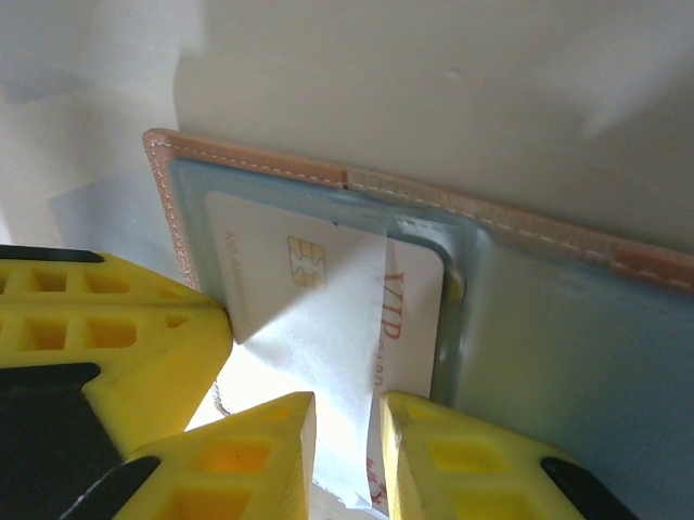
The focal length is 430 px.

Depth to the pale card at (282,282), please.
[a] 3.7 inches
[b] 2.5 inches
a
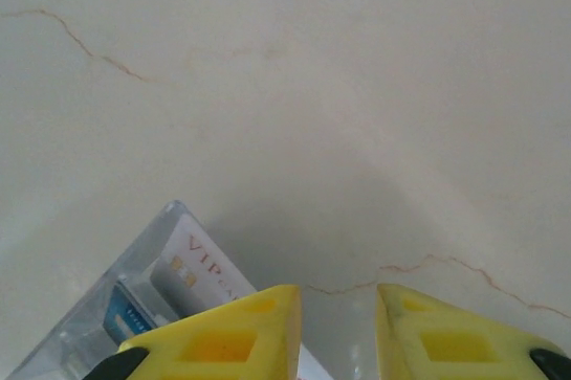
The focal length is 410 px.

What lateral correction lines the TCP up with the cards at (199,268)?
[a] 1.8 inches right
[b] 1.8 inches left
b
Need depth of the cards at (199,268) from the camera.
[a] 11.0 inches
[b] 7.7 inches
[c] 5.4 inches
c
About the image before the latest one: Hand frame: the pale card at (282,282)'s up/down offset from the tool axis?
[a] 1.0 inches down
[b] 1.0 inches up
b
